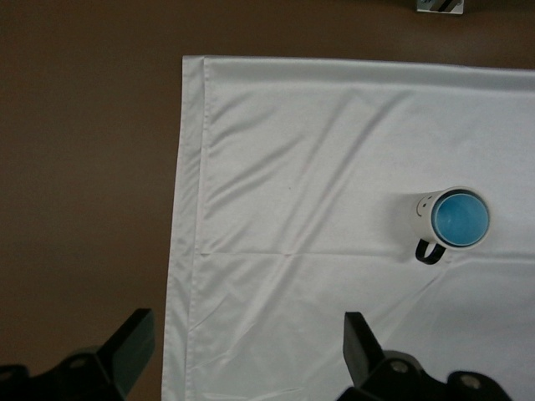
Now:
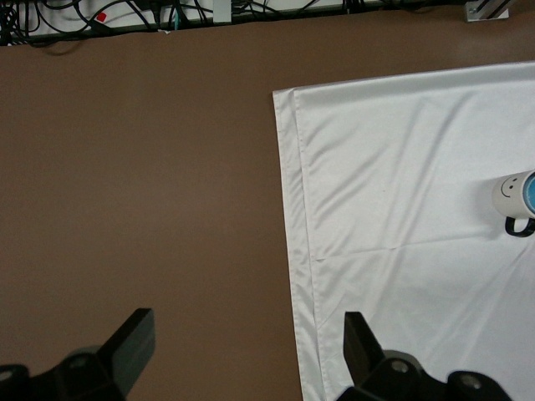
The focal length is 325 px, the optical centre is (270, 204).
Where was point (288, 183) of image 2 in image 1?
[184, 162]
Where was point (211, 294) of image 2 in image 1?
[79, 273]
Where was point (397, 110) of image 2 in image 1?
[320, 99]
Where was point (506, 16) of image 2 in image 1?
[460, 12]
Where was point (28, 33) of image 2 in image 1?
out of view
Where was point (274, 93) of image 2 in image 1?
[184, 57]
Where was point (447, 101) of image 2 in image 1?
[378, 97]
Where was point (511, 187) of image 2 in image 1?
[424, 205]
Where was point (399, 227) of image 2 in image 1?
[299, 232]
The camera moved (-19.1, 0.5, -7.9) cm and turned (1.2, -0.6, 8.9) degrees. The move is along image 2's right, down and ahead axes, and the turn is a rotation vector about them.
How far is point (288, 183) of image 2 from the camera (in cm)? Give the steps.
Match in image 1: (184, 162)
Lens distortion: small
Without the rotation = (184, 162) rotated by (-1.2, 0.6, -8.9) degrees = (183, 182)
Shift in x = 183 - 288 = -105 px
Pixels from centre = 183 - 270 = -87 px
Depth = (focal length × move right - pixels from centre × move ahead) / shift = (325 × (-19.1) - (-87) × (-7.9)) / (-105) = (-6207.5 - 687.3) / (-105) = -6894.8 / (-105) = 65.7 cm
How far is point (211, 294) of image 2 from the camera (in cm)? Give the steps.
Match in image 1: (79, 273)
Lens distortion: small
Without the rotation = (79, 273) rotated by (-1.2, 0.6, -8.9) degrees = (96, 308)
Shift in x = 96 - 211 = -115 px
Pixels from centre = 96 - 270 = -174 px
Depth = (focal length × move right - pixels from centre × move ahead) / shift = (325 × (-19.1) - (-174) × (-7.9)) / (-115) = (-6207.5 - 1374.6) / (-115) = -7582.1 / (-115) = 65.9 cm
